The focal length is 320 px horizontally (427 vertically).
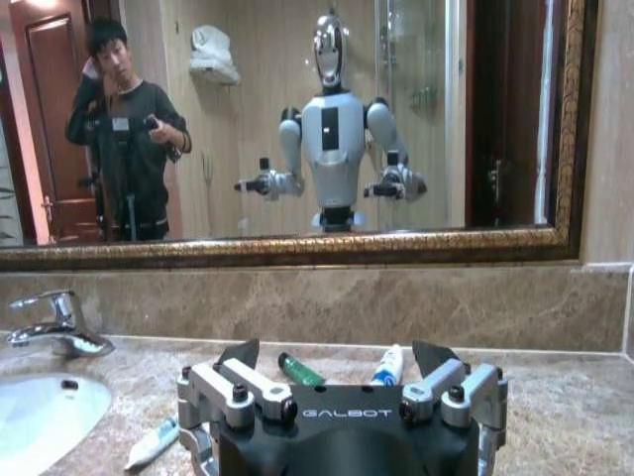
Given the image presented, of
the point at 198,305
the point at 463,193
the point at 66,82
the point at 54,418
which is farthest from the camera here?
the point at 66,82

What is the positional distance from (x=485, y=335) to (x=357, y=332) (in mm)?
248

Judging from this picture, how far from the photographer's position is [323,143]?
1.44 m

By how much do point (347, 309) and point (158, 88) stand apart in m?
1.54

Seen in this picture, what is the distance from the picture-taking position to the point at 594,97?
1.911ft

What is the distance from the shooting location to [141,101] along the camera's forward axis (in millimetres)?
1651

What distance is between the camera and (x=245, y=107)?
2830 millimetres

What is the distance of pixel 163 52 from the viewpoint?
2103mm

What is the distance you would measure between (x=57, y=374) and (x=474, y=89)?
5.518ft

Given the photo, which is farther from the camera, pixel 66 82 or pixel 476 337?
pixel 66 82

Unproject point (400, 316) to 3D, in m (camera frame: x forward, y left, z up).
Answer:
(0.644, -0.164, -0.107)

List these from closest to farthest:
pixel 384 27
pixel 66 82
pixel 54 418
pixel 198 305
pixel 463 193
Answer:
pixel 54 418, pixel 198 305, pixel 463 193, pixel 66 82, pixel 384 27

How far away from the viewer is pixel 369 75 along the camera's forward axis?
99.00 inches

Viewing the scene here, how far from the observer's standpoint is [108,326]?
0.81 m

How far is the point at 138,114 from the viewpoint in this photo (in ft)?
5.33

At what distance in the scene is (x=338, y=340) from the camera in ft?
2.24

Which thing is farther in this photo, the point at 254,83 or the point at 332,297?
the point at 254,83

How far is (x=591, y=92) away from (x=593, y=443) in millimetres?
438

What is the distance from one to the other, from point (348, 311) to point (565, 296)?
41.2 centimetres

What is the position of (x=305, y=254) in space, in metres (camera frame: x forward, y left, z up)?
(0.672, 0.027, -0.014)

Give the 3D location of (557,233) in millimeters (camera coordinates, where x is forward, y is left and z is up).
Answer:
(608, -455, 17)

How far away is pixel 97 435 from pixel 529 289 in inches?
30.41

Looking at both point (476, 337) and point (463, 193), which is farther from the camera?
point (463, 193)
